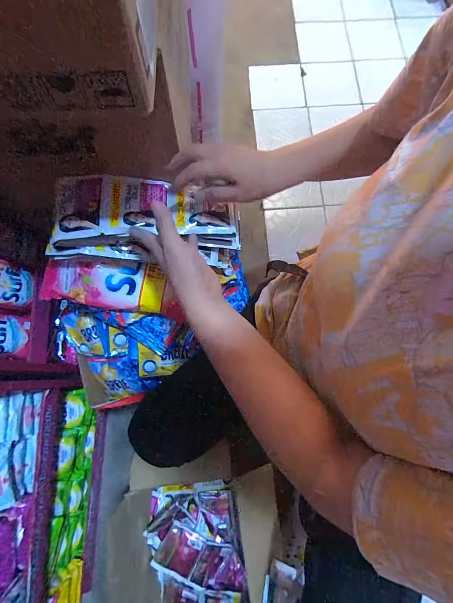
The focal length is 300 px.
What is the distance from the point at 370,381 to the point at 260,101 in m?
1.153

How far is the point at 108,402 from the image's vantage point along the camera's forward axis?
22.40 inches

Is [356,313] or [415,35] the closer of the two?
[356,313]

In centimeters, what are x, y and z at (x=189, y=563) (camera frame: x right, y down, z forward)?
(-8.0, 56.4, 64.2)

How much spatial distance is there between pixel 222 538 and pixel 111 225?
749 mm

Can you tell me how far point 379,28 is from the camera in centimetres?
115.2

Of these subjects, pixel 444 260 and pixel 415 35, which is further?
pixel 415 35

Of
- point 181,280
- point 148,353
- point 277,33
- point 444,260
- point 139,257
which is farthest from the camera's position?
point 277,33

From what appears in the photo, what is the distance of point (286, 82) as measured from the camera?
1075 millimetres

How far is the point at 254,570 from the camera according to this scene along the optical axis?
57.1 cm

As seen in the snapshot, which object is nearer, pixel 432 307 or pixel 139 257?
pixel 432 307

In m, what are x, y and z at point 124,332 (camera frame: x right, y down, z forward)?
(-0.180, 0.055, 0.528)

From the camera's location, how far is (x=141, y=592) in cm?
75.3

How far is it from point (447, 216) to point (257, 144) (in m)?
1.039

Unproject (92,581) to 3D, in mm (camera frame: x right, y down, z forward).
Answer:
(-320, 667, 709)

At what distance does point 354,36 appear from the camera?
1120 mm

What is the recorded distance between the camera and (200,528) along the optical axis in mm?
675

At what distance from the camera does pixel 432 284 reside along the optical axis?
7.05 inches

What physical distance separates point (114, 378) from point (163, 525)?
0.371m

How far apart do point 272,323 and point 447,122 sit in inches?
11.60

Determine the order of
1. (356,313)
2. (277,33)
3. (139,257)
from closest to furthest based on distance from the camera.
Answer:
(356,313) → (139,257) → (277,33)

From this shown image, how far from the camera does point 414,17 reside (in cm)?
115.5

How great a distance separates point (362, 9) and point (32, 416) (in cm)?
174.4
